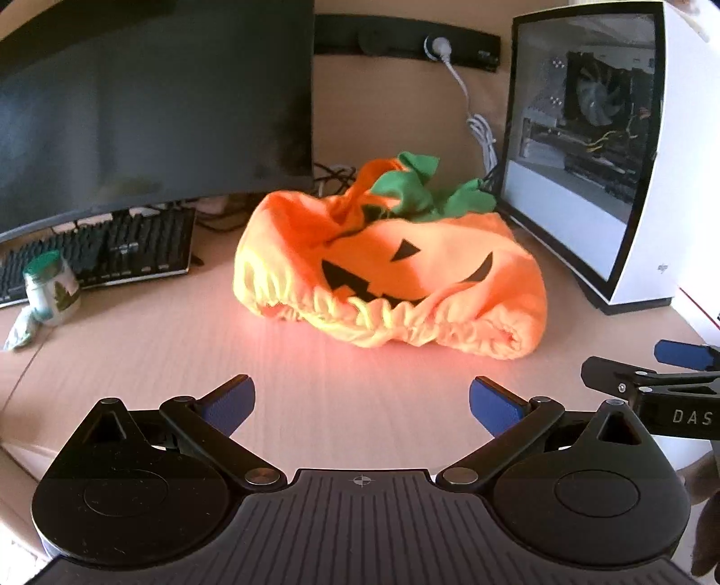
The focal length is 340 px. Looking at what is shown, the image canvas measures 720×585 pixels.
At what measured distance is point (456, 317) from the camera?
27.4 cm

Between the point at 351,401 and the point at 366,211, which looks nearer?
the point at 351,401

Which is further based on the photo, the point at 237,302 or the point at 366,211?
the point at 366,211

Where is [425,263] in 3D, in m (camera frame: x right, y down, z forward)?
(0.076, -0.043, 0.379)

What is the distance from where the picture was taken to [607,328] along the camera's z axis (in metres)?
0.337

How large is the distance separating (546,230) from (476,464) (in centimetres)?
52.1

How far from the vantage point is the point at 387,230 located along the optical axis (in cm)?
42.3

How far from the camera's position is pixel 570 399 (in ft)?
0.842

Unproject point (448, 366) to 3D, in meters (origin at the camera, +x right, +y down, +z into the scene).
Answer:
(0.080, 0.059, 0.293)

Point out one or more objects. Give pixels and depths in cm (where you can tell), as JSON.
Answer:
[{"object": "wooden desk", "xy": [180, 360], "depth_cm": 28.4}, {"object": "small green-lidded jar", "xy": [52, 288]}, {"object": "white PC case", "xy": [630, 153], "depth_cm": 27.1}, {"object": "orange pumpkin costume", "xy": [396, 279], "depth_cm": 37.5}, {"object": "dark monitor", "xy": [149, 104], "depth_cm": 32.9}]

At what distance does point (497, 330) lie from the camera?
0.273m

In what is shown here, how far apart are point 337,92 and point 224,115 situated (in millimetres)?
244

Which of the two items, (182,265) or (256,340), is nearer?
(256,340)

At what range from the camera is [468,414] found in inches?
9.91

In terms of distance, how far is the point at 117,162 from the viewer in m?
0.356

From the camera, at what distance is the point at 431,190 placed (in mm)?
652

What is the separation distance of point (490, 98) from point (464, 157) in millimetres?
140

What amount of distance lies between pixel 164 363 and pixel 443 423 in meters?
0.254
